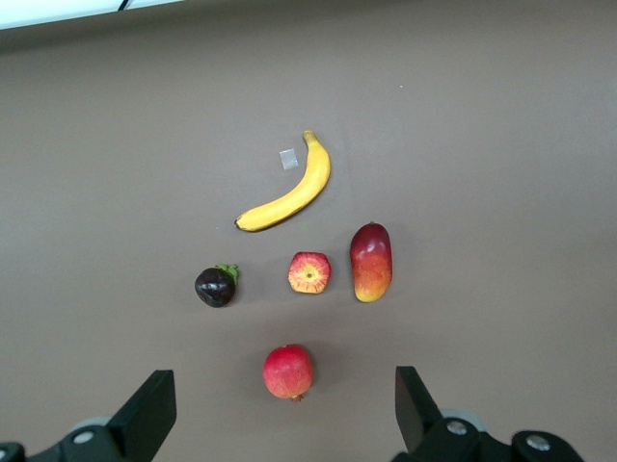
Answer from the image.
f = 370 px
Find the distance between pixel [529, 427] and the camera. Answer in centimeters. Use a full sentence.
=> The distance from the camera to pixel [529, 427] is 61.9 cm.
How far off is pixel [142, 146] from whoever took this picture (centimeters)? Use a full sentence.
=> In this image, the depth of pixel [142, 146] is roughly 60.5 cm.
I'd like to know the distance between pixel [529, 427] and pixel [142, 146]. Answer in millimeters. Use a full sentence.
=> Pixel [142, 146] lies at a distance from pixel [529, 427] of about 793 mm.
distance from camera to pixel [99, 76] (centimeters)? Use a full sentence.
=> The range from the camera to pixel [99, 76] is 60.0 cm.
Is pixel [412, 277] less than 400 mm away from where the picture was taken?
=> no
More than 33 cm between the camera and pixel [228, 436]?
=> yes
